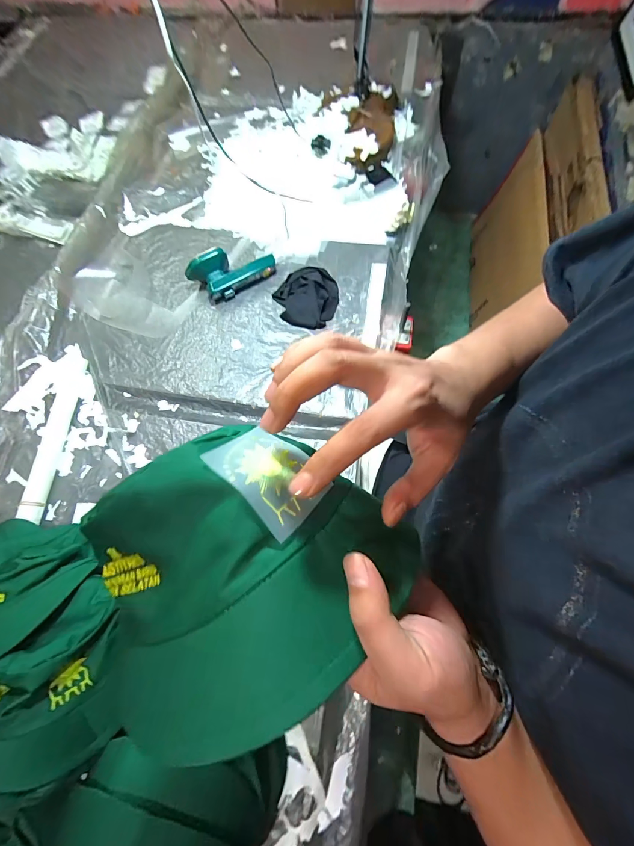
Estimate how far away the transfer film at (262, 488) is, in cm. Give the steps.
Opposite edges: (209, 450), (289, 536)
Real size parallel to the image plane ≈ 7.0 cm
Size in pixels = √((289 − 209)² + (536 − 450)²) = 117 px
Focal length ≈ 340 px
Depth = focal length × real size / size in pixels = 340 × 7.0 / 117 = 20.3 cm
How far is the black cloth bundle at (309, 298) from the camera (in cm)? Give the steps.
Opposite edges: (272, 297), (339, 297)
Real size parallel to the image plane ≈ 14.5 cm
Size in pixels = 339 − 272 = 67 px
Depth = focal length × real size / size in pixels = 340 × 14.5 / 67 = 73.6 cm
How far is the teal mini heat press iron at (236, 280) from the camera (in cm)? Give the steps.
Opposite edges: (207, 292), (272, 255)
Real size parallel to the image plane ≈ 16.4 cm
Size in pixels = √((272 − 207)² + (292 − 255)²) = 75 px
Depth = focal length × real size / size in pixels = 340 × 16.4 / 75 = 74.3 cm
